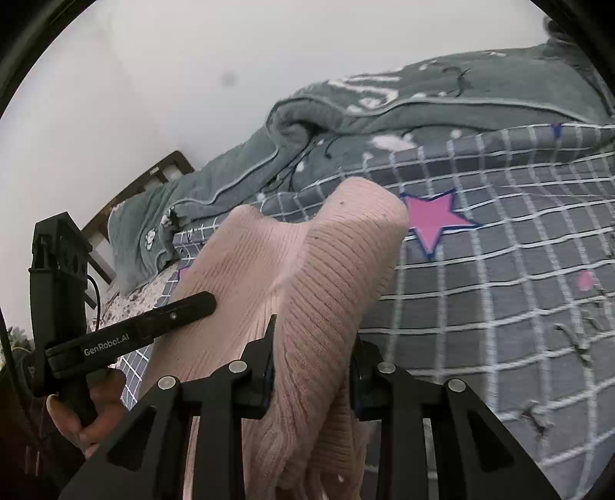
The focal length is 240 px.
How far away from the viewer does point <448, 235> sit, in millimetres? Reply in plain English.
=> It's 232 millimetres away.
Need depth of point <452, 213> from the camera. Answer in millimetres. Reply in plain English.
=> The depth is 248 millimetres.
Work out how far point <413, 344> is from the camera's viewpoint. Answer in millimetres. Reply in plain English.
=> Somewhere near 174 millimetres.
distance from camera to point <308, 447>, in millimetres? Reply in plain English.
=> It's roughly 74 millimetres from the lens.
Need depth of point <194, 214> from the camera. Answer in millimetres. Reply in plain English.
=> Looks like 524 millimetres.
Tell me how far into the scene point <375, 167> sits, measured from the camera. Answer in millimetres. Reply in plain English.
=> It's about 316 millimetres away.
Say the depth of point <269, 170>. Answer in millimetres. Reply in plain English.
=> It's roughly 439 millimetres from the lens.
